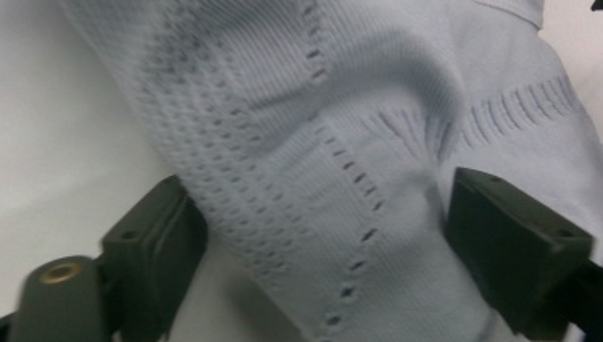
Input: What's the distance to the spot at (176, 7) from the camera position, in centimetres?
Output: Looks like 7.2 cm.
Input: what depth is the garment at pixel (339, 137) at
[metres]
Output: It's about 0.081 m away.
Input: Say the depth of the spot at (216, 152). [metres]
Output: It's about 0.078 m away.
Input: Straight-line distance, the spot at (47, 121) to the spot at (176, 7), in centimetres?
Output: About 6.1 cm, straight-line.
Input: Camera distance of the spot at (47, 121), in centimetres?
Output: 10.2 cm or so.
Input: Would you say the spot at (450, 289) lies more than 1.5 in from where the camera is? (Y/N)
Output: Y
